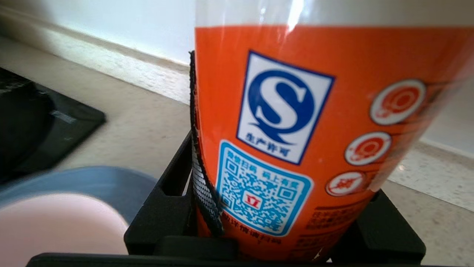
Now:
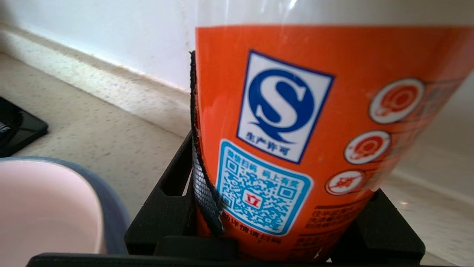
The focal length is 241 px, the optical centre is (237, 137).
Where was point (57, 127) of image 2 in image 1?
[114, 116]
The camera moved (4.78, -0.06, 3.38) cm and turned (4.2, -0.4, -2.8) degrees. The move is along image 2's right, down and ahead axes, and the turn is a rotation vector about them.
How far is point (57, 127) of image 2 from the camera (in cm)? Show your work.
In image 1: (114, 116)
Lens distortion: small
With the camera's turn undone = (114, 116) rotated by (-4.2, 0.4, 2.8) degrees = (117, 128)
Disparity in x = 117 - 57 = 60 px
Pixels from centre = 117 - 237 = -120 px
Depth = (focal length * move right - pixels from centre * move ahead) / disparity = (241 * 4.78 - (-120) * 3.38) / 60 = (1151.98 - (-405.6)) / 60 = 1557.58 / 60 = 26.0 cm
